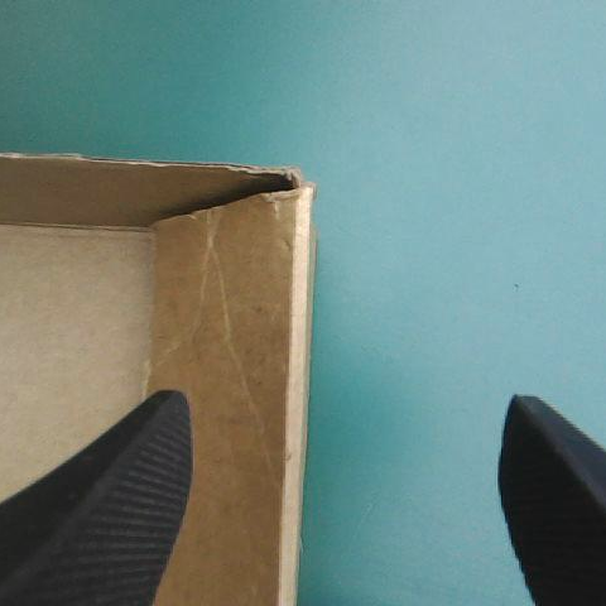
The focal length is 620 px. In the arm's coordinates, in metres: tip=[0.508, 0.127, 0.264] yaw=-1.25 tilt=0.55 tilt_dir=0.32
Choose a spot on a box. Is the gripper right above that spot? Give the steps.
Box: pixel (104, 283)
Where the gripper would land: (340, 410)
Error right in the image ≈ -0.114 m
Error up in the image ≈ 0.057 m
Image right, in the arm's axes = (cos(yaw), sin(yaw)) = (cos(-1.25), sin(-1.25)) = (0.315, -0.949)
Image up, in the arm's axes = (-sin(yaw), cos(yaw)) = (0.949, 0.315)
Move = error right · image right + error up · image up = -0.114 · (0.315, -0.949) + 0.057 · (0.949, 0.315) = (0.018, 0.126) m
Goal = tip + move = (0.508, 0.127) + (0.018, 0.126) = (0.526, 0.253) m
Length of the move = √(0.018² + 0.126²) = 0.127 m
Lined up (within 0.02 m)? 0.127 ≥ 0.02, so no
